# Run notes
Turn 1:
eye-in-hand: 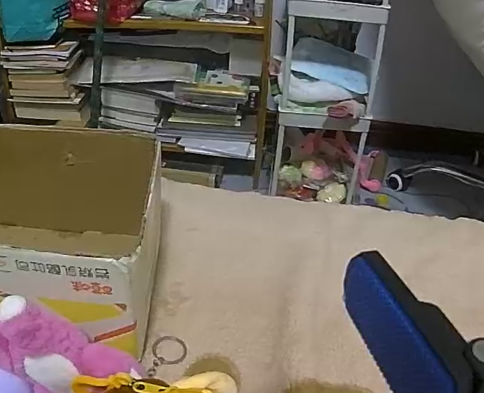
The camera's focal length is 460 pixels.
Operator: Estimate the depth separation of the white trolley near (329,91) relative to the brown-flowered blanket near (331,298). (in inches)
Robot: 20.4 inches.
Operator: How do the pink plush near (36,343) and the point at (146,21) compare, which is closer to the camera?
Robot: The pink plush near (36,343).
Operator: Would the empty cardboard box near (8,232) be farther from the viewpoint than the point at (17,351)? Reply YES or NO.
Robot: YES.
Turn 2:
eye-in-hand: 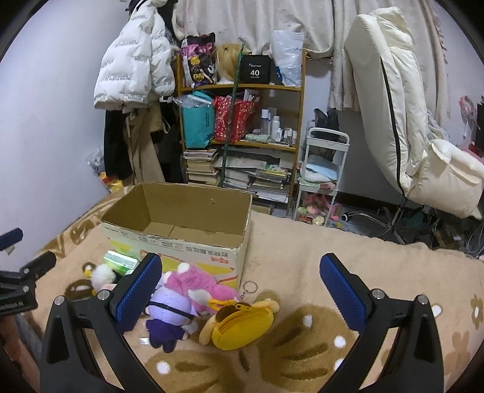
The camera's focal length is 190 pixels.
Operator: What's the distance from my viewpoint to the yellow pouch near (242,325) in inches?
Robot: 7.4 inches.
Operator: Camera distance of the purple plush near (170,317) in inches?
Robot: 8.2 inches.
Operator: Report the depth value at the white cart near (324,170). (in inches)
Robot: 34.2 inches.
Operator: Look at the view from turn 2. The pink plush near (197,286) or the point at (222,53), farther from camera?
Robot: The point at (222,53).
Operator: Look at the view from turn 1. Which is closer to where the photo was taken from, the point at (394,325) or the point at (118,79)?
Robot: The point at (394,325).
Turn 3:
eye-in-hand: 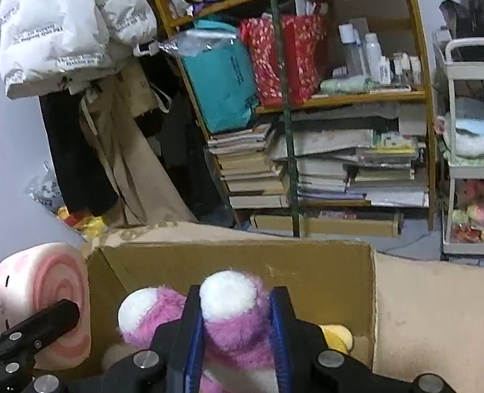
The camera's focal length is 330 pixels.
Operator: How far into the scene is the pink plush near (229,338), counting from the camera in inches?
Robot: 3.9 inches.
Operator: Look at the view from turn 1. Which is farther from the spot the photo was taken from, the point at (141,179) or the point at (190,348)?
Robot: The point at (141,179).
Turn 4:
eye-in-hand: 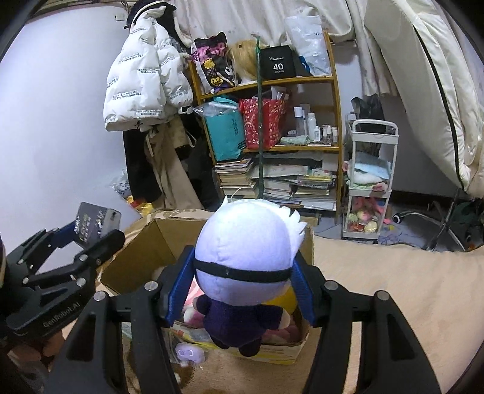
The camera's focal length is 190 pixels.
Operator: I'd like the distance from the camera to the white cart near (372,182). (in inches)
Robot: 24.2 inches.
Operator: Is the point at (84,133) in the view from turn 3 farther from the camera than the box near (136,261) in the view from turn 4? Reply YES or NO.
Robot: YES.
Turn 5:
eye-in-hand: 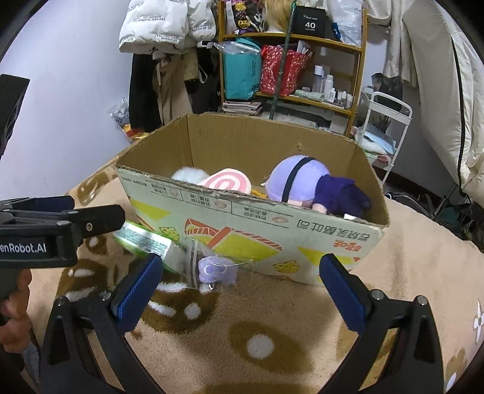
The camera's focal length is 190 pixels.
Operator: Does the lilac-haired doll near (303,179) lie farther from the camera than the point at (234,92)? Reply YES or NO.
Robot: NO.
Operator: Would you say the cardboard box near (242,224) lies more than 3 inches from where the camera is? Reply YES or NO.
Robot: YES.
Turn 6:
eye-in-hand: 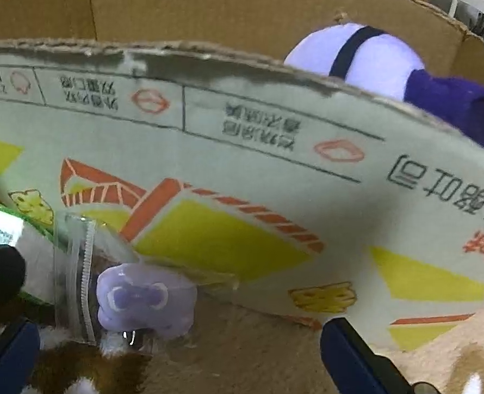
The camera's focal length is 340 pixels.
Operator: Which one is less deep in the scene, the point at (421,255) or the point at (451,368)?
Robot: The point at (421,255).
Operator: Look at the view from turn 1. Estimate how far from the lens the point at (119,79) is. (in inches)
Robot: 42.0 inches.
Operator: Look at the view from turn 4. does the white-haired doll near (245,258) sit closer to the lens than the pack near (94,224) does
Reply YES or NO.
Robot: YES.
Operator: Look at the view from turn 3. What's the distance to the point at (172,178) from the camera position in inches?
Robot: 45.8 inches.
